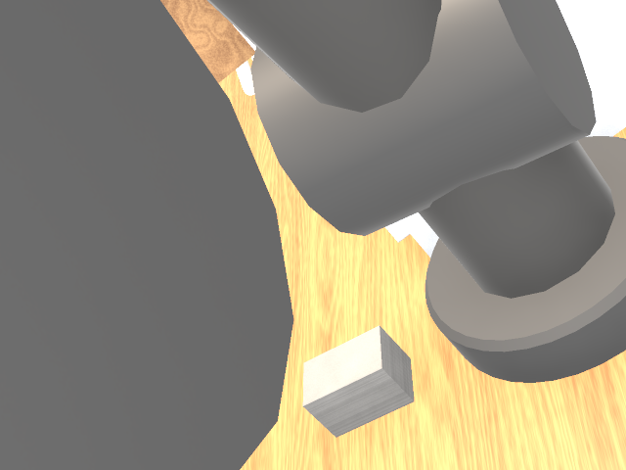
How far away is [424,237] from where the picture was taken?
2.075 ft

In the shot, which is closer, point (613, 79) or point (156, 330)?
point (156, 330)

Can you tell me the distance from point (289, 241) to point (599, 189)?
0.29 m

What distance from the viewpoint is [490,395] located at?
547 mm

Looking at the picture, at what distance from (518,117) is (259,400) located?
280mm

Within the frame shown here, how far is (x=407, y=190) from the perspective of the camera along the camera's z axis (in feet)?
1.55

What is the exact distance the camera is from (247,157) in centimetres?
21.4

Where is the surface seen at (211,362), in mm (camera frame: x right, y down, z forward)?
(-17, 21, 178)

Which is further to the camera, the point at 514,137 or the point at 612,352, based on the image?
the point at 612,352

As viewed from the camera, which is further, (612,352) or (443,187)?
(612,352)

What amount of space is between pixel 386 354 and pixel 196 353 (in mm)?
407

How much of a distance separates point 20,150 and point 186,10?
1.356 feet

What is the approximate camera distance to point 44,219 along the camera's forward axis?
15.7 cm

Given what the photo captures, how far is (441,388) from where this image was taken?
57.2 centimetres

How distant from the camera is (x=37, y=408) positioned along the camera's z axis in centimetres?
14.2

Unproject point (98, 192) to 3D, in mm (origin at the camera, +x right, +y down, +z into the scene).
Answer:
(-34, -7, 170)

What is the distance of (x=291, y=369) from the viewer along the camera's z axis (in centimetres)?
66.3
